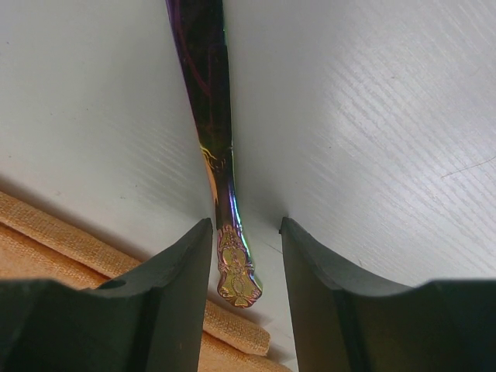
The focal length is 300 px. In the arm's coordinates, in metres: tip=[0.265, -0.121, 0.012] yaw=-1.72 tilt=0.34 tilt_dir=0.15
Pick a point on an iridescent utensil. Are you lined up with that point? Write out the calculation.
Iridescent utensil: at (197, 19)
Spot straight below the gripper: (246, 221)
Gap right in the image ≈ -0.015 m
Gap up in the image ≈ 0.089 m
Image right, in the arm's axes = (cos(yaw), sin(yaw)) = (cos(-1.72), sin(-1.72)) = (-0.149, -0.989)
Image up, in the arm's axes = (-sin(yaw), cos(yaw)) = (0.989, -0.149)
Move = gap right * image right + gap up * image up = -0.015 * (-0.149, -0.989) + 0.089 * (0.989, -0.149) = (0.090, 0.002) m
New position = tip + move = (0.265, -0.121) + (0.090, 0.002) = (0.355, -0.119) m
Length of the move = sqrt(0.090^2 + 0.002^2) = 0.090 m
Lined up (within 0.02 m)? 0.090 >= 0.02, so no
